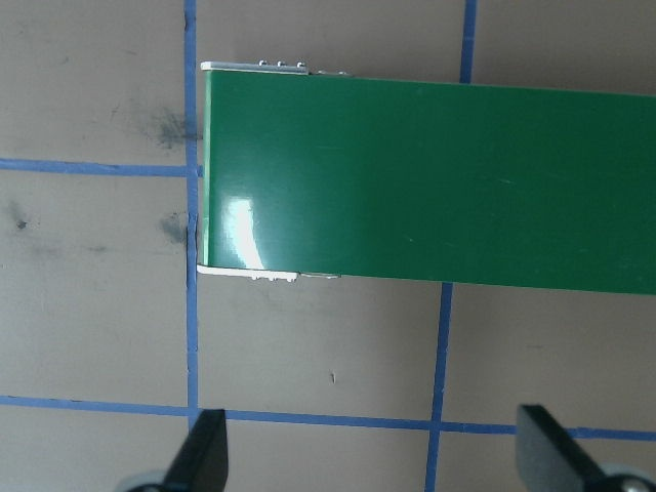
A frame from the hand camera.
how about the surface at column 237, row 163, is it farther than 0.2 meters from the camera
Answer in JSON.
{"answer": true}
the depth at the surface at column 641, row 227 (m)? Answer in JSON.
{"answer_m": 0.364}
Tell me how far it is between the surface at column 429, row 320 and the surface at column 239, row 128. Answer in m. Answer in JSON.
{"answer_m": 0.246}
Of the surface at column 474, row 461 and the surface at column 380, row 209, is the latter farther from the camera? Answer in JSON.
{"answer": false}
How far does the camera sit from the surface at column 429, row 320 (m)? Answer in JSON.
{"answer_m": 0.451}
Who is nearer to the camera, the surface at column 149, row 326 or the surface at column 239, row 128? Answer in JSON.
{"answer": "surface at column 239, row 128"}
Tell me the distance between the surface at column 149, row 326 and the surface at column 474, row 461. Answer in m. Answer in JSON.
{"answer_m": 0.348}
